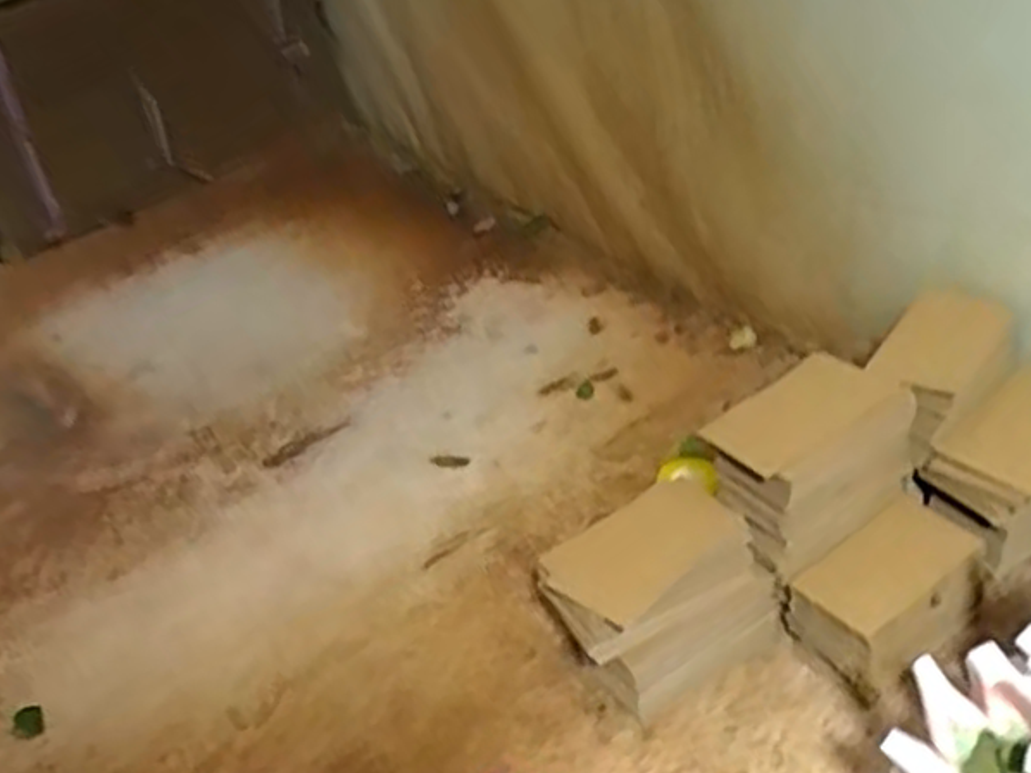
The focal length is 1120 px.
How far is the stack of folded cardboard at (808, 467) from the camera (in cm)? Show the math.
Endpoints: (734, 510), (909, 389)
Physical size ≈ 16.6 cm
Size in pixels = √((909 - 734)² + (510 - 389)²) = 213 px
Depth = focal length × physical size / size in pixels = 1120 × 16.6 / 213 = 87.3 cm
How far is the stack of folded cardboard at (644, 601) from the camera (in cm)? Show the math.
Endpoints: (569, 635), (747, 524)
Physical size ≈ 16.0 cm
Size in pixels = √((747 - 569)² + (635 - 524)²) = 210 px
Depth = focal length × physical size / size in pixels = 1120 × 16.0 / 210 = 85.3 cm
